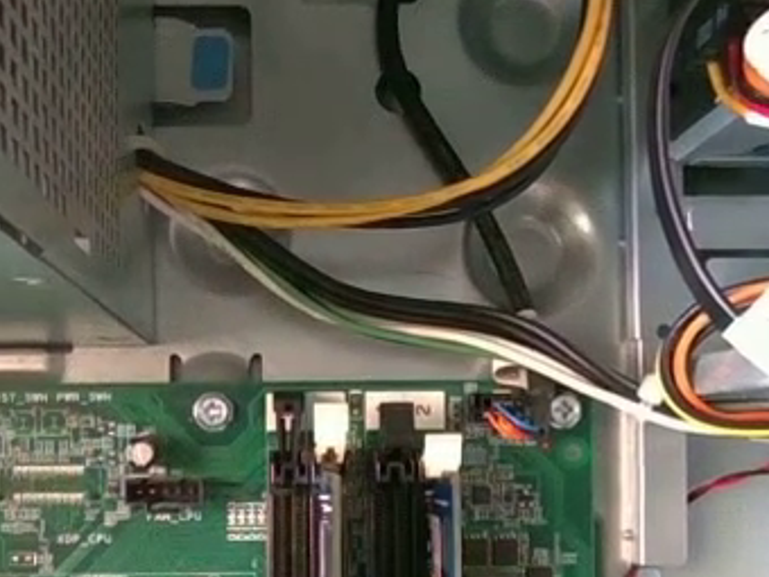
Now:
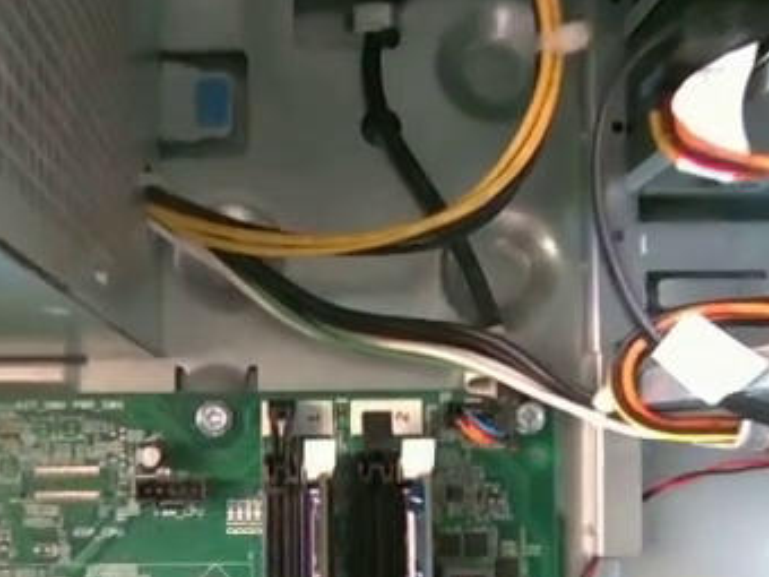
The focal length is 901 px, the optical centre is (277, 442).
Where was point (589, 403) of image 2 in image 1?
[632, 394]
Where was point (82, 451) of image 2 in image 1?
[66, 448]
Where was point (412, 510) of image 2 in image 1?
[437, 513]
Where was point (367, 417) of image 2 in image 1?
[385, 410]
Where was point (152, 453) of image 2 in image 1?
[144, 450]
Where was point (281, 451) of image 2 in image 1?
[288, 447]
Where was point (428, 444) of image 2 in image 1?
[454, 440]
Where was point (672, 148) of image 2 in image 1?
[739, 99]
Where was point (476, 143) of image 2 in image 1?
[503, 108]
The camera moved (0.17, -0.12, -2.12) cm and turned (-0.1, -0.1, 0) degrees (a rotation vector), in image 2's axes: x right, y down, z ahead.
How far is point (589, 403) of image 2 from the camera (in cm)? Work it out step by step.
Same point in image 1: (632, 394)
Lens distortion: small
Without the rotation = (632, 394) rotated by (0.1, 0.1, 0) degrees = (634, 392)
Parallax in x = 634 − 589 = 45 px
Pixels from centre = 634 − 277 = 357 px
Depth = (focal length × move right − pixels from centre × move ahead) ÷ parallax = (901 × 0.17 − 357 × (-2.12)) ÷ 45 = (153.17 − (-756.84)) ÷ 45 = 910.01 ÷ 45 = 20.2 cm
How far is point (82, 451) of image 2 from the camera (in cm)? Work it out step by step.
Same point in image 1: (66, 448)
Lens distortion: small
Without the rotation = (66, 448) rotated by (0.1, 0.1, 0) degrees = (68, 446)
Parallax in x = 68 − 82 = -14 px
Pixels from centre = 68 − 277 = -209 px
Depth = (focal length × move right − pixels from centre × move ahead) ÷ parallax = (901 × 0.17 − (-209) × (-2.12)) ÷ (-14) = (153.17 − 443.08) ÷ (-14) = -289.91 ÷ (-14) = 20.7 cm
